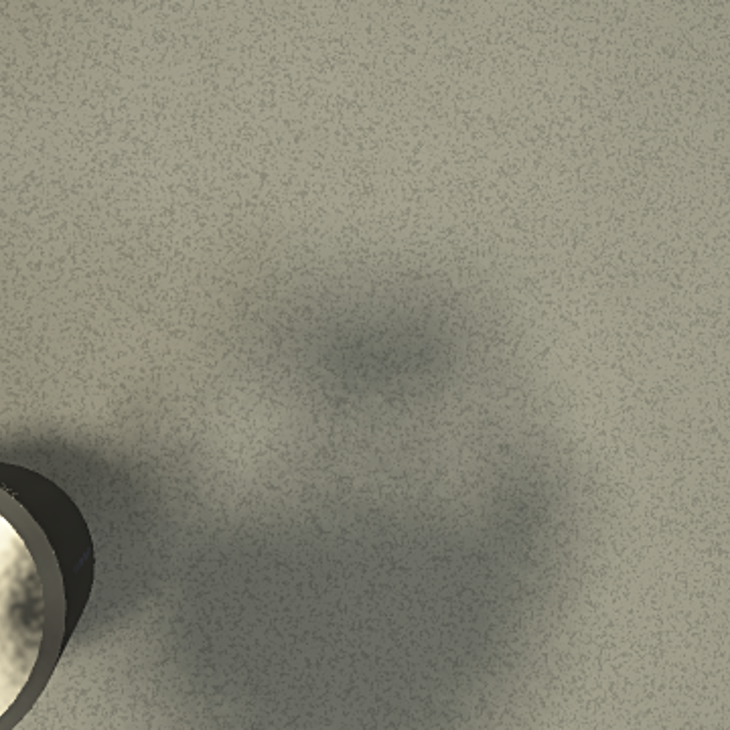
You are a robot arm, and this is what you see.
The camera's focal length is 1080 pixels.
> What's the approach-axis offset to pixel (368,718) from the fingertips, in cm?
Approximately 16.7 centimeters.
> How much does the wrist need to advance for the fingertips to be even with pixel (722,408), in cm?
Approximately 25.3 centimeters.
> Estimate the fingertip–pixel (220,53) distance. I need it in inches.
Approximately 11.9 inches.
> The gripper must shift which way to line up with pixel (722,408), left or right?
Right.
